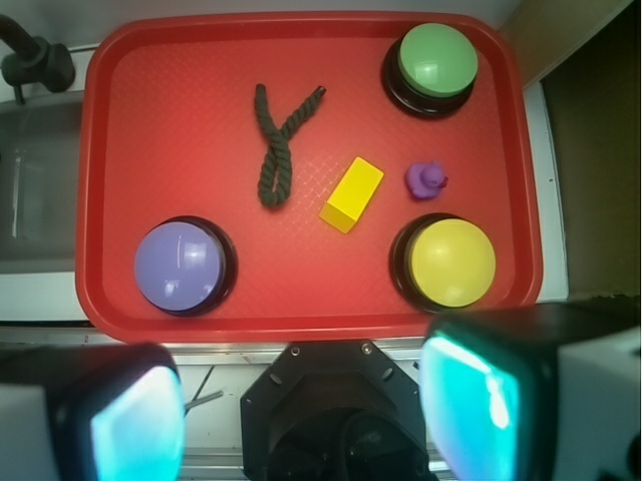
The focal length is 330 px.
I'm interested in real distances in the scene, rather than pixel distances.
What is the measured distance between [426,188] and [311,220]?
0.359ft

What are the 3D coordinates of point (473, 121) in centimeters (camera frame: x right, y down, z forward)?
(16.8, -12.3, 32.1)

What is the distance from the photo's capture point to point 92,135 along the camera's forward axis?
11.66 inches

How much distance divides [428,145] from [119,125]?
0.300m

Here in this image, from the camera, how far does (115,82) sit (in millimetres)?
314

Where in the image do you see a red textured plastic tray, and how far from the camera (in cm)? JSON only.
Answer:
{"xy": [182, 100], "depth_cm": 31.6}

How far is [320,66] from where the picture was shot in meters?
0.323

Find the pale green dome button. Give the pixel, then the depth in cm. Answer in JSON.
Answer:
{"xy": [436, 60], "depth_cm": 28.9}

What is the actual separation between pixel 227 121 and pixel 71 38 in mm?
197

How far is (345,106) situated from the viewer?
320 millimetres

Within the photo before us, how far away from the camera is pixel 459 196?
12.31 inches

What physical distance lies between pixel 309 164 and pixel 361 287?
12.4cm

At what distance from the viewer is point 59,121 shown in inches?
12.61

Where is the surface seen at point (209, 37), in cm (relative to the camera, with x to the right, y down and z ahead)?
(-9.6, -20.7, 31.9)

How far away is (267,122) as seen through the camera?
0.306 m

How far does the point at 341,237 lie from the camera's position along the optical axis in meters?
0.307
